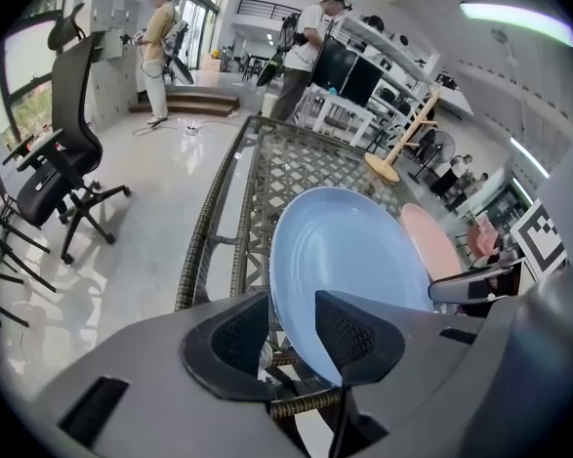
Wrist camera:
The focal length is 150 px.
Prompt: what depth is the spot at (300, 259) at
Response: 14.7 cm

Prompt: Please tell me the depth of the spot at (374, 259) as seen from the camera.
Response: 17.1 cm

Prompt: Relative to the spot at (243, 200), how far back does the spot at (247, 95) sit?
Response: 199.4 cm

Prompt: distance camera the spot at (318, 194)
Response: 16.6 cm

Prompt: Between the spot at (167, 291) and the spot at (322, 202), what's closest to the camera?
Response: the spot at (322, 202)

